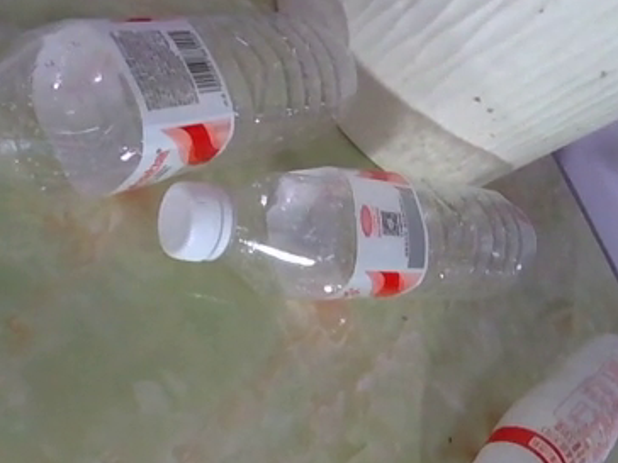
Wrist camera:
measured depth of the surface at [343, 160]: 417 millimetres
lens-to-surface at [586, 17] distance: 328 millimetres
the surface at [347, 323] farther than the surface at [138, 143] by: 111 millimetres
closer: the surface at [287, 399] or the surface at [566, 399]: The surface at [287, 399]
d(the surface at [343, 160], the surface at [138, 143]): 195 millimetres
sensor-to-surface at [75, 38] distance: 234 millimetres
